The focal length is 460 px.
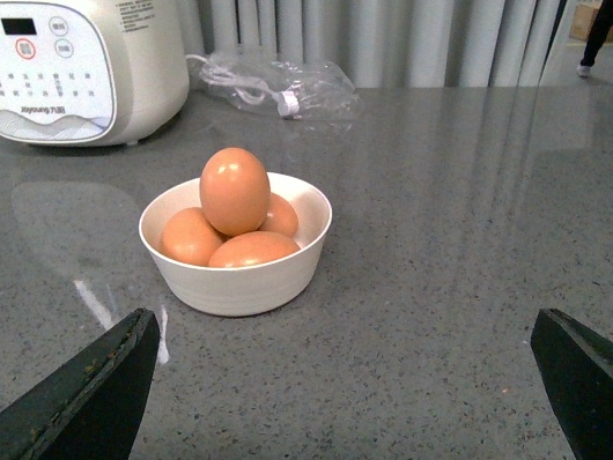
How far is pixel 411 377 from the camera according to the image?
24.1cm

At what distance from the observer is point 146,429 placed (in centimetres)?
21.5

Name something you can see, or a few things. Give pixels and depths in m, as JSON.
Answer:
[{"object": "round white bowl", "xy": [242, 283], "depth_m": 0.249}, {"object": "egg", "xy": [235, 191], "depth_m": 0.265}]

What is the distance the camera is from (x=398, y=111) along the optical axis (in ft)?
2.04

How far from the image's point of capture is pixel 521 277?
0.31 meters

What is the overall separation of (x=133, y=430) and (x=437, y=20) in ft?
2.39

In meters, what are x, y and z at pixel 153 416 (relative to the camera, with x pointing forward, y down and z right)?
(0.221, 0.090, -0.074)

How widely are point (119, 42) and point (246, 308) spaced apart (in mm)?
310

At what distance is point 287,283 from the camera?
266mm

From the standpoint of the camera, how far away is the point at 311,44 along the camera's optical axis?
693mm

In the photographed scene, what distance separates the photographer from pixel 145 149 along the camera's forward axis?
0.51 meters

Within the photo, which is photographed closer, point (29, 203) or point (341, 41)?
point (29, 203)

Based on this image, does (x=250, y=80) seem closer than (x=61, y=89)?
No

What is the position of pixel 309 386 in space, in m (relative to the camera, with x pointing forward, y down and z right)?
(0.236, 0.080, 0.001)

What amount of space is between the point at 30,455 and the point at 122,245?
30.3 cm

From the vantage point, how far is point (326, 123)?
58.0cm

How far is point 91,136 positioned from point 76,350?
276mm

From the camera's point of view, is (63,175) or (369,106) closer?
(63,175)
